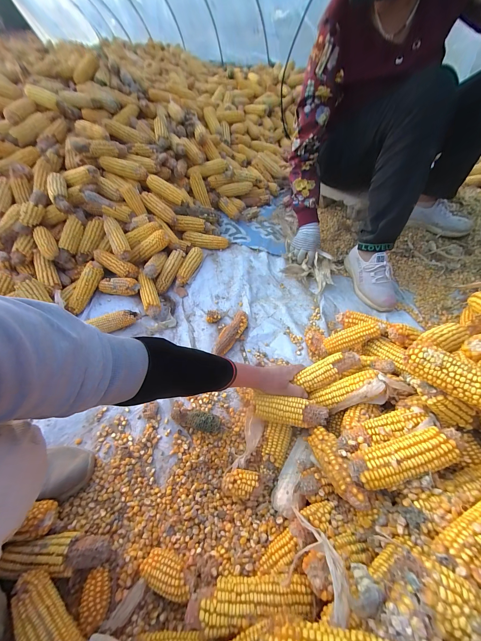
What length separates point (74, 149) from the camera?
34.33 inches

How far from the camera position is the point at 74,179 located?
0.842m

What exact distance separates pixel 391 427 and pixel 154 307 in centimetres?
64.1

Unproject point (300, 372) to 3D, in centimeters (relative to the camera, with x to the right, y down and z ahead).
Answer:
(12.4, 10.8, 51.5)

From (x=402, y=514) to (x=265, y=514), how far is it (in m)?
0.218

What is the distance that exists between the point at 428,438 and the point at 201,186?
108.7cm

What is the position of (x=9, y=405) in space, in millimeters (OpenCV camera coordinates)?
(-178, 66, 191)

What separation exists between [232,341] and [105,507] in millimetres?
420

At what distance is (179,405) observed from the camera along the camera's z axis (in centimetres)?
56.2

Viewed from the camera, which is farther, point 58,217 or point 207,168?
point 207,168

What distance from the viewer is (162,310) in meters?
0.786

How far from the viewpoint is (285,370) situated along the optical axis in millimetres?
508

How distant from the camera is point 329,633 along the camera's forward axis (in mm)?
202

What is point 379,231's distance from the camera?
68.9 cm

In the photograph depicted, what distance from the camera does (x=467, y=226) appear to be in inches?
34.16

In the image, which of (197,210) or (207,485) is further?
(197,210)

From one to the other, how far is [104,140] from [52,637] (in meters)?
1.233

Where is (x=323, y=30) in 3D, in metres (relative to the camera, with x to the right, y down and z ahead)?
(0.198, -0.693, 0.589)

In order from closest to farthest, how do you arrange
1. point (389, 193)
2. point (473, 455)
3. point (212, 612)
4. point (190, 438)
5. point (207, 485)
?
1. point (212, 612)
2. point (473, 455)
3. point (207, 485)
4. point (190, 438)
5. point (389, 193)

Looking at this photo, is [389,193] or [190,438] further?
[389,193]

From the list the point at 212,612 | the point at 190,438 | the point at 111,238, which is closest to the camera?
the point at 212,612

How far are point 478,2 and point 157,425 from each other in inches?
47.37

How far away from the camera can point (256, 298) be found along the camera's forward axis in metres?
0.765
